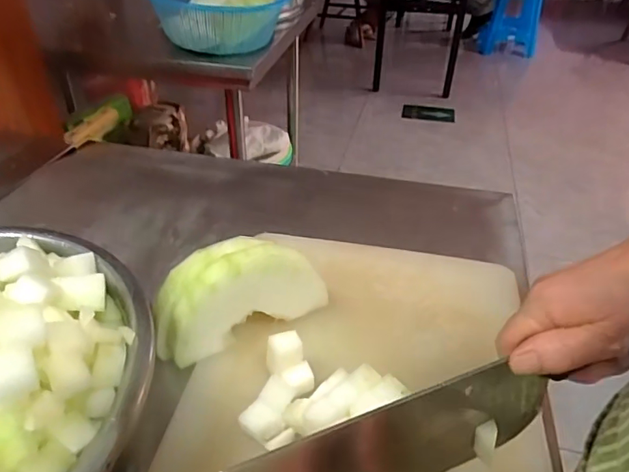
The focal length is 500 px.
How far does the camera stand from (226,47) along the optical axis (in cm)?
122.3

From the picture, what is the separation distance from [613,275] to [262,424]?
10.86 inches

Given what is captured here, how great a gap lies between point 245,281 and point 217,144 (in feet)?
4.419

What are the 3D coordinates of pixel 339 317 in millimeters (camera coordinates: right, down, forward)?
(25, 83, 511)

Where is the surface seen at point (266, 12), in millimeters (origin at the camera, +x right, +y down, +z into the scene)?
(-115, -534, 1189)

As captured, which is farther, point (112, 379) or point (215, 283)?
point (215, 283)

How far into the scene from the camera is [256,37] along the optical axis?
4.097 ft

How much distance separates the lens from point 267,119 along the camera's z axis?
2.624 meters

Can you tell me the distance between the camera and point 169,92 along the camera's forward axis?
2020 millimetres

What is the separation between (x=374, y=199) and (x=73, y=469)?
1.629 ft

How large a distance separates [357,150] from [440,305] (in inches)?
74.89

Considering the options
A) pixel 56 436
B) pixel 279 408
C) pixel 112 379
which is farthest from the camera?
pixel 279 408

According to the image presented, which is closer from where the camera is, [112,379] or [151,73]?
[112,379]

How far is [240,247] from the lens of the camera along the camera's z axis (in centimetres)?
45.9

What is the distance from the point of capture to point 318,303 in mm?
511

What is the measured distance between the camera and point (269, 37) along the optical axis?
1278 mm

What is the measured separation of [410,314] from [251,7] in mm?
913

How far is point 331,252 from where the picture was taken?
23.33 inches

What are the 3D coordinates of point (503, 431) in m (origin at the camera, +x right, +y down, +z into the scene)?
(0.130, 0.135, 0.349)

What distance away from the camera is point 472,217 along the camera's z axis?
691 millimetres

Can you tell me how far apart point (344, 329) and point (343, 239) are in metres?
0.149

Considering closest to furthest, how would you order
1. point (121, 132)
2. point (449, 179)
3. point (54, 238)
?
point (54, 238), point (121, 132), point (449, 179)

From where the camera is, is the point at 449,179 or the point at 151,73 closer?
the point at 151,73
